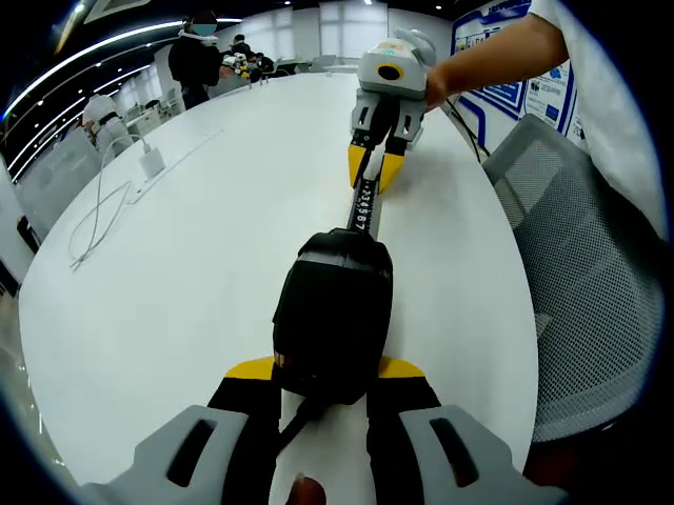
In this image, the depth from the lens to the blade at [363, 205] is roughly 0.220 m.
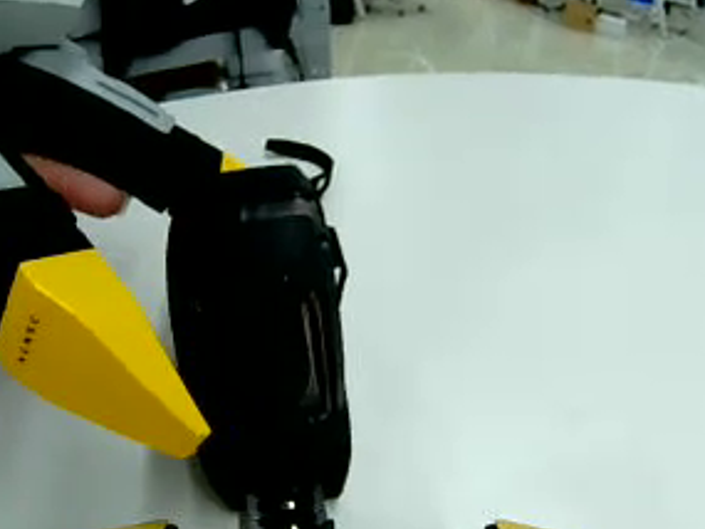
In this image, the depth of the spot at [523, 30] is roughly 3.032 m.
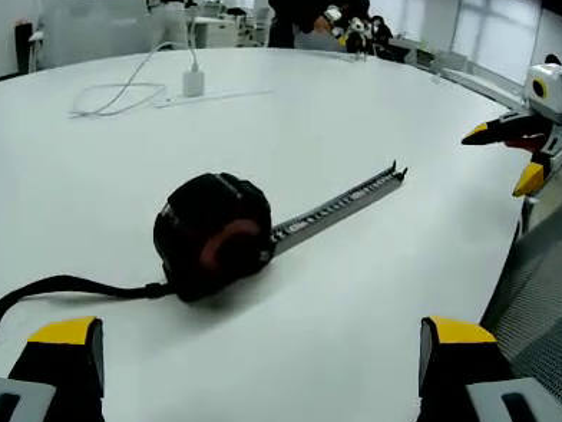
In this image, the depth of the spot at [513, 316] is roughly 0.232 m.
